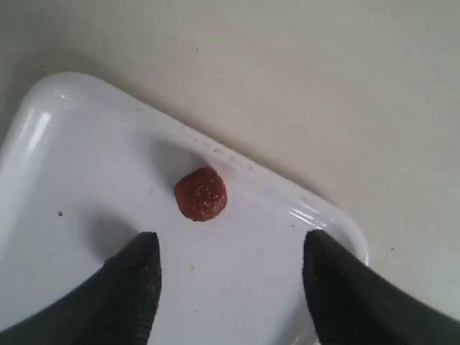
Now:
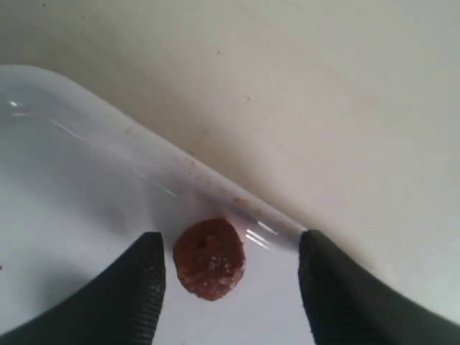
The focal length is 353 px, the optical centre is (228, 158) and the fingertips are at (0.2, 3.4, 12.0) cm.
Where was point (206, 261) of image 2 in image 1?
[199, 196]
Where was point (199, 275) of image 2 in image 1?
[194, 206]
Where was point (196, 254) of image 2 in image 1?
[191, 192]
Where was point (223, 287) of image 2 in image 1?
[212, 211]
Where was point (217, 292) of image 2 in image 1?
[207, 215]
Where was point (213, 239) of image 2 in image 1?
[203, 181]
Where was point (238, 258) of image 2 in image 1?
[221, 191]
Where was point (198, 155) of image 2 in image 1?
[186, 121]
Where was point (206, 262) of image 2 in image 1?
[199, 197]
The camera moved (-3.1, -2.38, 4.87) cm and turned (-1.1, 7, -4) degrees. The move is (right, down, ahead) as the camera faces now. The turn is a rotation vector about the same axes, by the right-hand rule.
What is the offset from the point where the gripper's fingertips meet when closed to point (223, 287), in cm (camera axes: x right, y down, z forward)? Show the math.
Match in image 1: (212, 211)
Lens distortion: small
Without the rotation = (212, 211) rotated by (1.1, -7, 4) degrees = (165, 202)
Parallax in y = 202 − 287 = -85 px
Pixels from centre = 202 − 158 = 44 px
Depth = (focal length × move down − pixels from centre × move ahead) ÷ parallax = (353 × (-2.38) − 44 × 4.87) ÷ (-85) = (-840.14 − 214.28) ÷ (-85) = -1054.42 ÷ (-85) = 12.4 cm
Right of the camera = (x − centre x) × depth ÷ focal length = (223 − 228) × 12.4 ÷ 353 = -0.2 cm
Down from the camera = (y − centre y) × depth ÷ focal length = (287 − 158) × 12.4 ÷ 353 = 4.5 cm
From the fingertips = (right, down, depth) − fingertips = (-0.2, 4.5, 12.4) − (0.2, 3.4, 12.0) = (-0.4, 1.1, 0.4) cm
If I closed now, would that point be between the fingertips? maybe
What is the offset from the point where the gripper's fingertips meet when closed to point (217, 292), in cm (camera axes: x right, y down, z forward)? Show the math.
Match in image 1: (207, 215)
Lens distortion: small
Without the rotation = (207, 215) rotated by (1.1, -7, 4) degrees = (160, 206)
Parallax in y = 206 − 292 = -86 px
Pixels from centre = 206 − 158 = 48 px
Depth = (focal length × move down − pixels from centre × move ahead) ÷ parallax = (353 × (-2.38) − 48 × 4.87) ÷ (-86) = (-840.14 − 233.76) ÷ (-86) = -1073.9 ÷ (-86) = 12.5 cm
Right of the camera = (x − centre x) × depth ÷ focal length = (217 − 228) × 12.5 ÷ 353 = -0.4 cm
Down from the camera = (y − centre y) × depth ÷ focal length = (292 − 158) × 12.5 ÷ 353 = 4.7 cm
From the fingertips = (right, down, depth) − fingertips = (-0.4, 4.7, 12.5) − (0.2, 3.4, 12.0) = (-0.6, 1.3, 0.5) cm
If I closed now, would that point be between the fingertips? maybe
